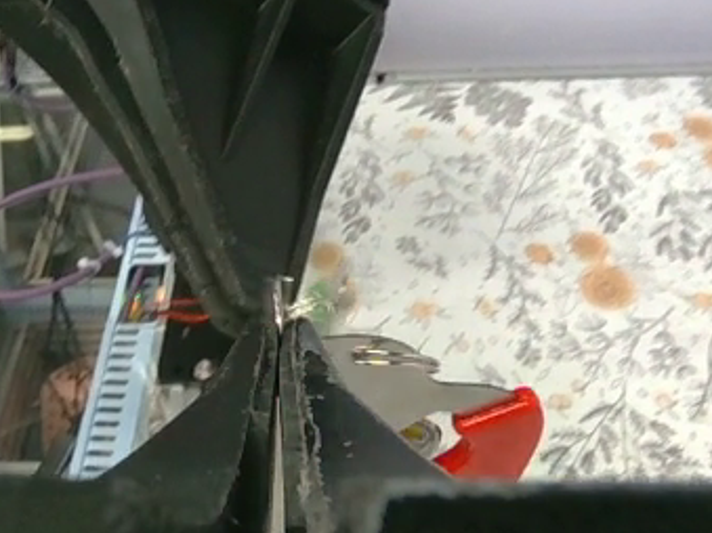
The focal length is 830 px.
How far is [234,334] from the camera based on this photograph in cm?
17.5

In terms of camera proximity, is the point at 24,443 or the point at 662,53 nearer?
the point at 24,443

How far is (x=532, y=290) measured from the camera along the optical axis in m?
0.622

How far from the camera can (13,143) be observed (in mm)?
750

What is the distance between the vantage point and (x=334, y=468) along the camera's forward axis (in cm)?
8.3

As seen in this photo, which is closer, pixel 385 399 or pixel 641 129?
pixel 385 399

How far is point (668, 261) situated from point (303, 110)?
511 millimetres

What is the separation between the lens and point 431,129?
2.420ft

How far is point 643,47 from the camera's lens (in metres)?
0.830

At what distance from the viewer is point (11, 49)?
0.800 metres

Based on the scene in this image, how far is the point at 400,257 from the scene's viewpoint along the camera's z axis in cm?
64.5

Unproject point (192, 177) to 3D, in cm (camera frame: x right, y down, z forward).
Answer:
(-3.4, -1.8, 16.5)

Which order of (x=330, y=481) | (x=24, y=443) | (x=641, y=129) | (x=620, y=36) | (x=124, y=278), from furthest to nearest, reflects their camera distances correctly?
1. (x=620, y=36)
2. (x=641, y=129)
3. (x=124, y=278)
4. (x=24, y=443)
5. (x=330, y=481)

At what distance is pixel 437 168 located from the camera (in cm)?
70.6

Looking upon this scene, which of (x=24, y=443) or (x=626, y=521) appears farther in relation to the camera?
(x=24, y=443)

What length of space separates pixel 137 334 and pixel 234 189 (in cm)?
46.2

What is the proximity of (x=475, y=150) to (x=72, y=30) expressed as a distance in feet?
1.858

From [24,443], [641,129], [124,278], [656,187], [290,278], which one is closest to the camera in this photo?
[290,278]

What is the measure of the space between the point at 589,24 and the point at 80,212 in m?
0.514

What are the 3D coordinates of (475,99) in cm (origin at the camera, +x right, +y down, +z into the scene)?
(10.9, -15.4, 76.1)

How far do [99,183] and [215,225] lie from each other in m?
0.586

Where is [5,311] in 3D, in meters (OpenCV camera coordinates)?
(-0.274, 0.036, 0.622)

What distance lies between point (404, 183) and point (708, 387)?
276 millimetres
